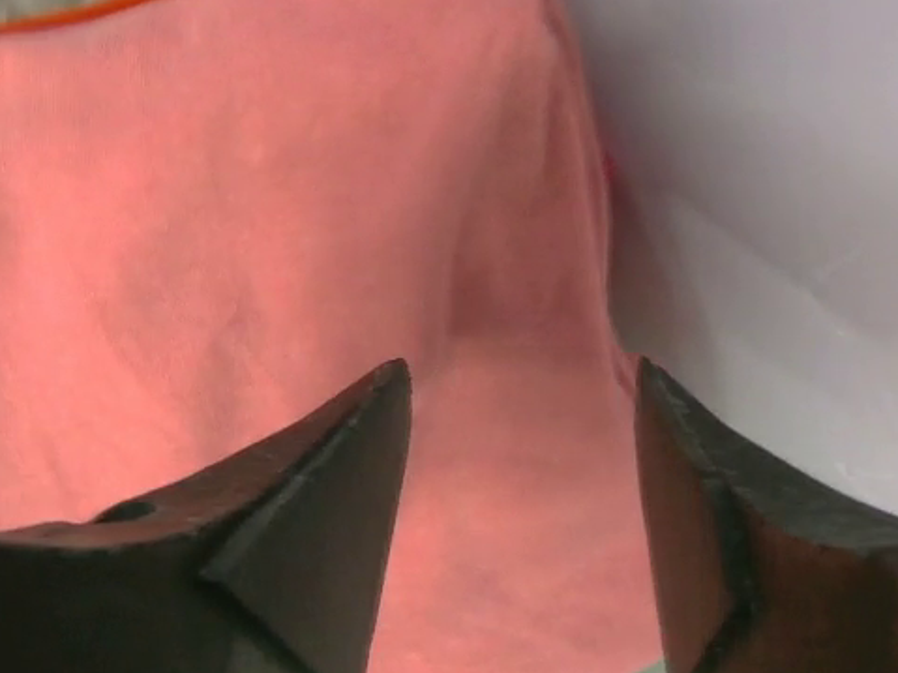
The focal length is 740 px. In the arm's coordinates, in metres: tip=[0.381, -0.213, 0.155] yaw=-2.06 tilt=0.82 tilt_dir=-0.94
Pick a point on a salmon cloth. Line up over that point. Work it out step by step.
Salmon cloth: pixel (250, 201)
Going straight down, the gripper lands at: (457, 338)
Gap right in the image ≈ -0.047 m
Gap up in the image ≈ 0.034 m
Image right, in the arm's axes = (cos(yaw), sin(yaw)) = (cos(-2.06), sin(-2.06)) = (-0.470, -0.883)
Image up, in the arm's axes = (-sin(yaw), cos(yaw)) = (0.883, -0.470)
Move = gap right × image right + gap up × image up = -0.047 × (-0.470, -0.883) + 0.034 × (0.883, -0.470) = (0.052, 0.026) m
Goal = tip + move = (0.381, -0.213) + (0.052, 0.026) = (0.433, -0.187) m
Length of the move = √(0.052² + 0.026²) = 0.058 m
Lined up before the move (within 0.02 m)? 0.058 ≥ 0.02, so no
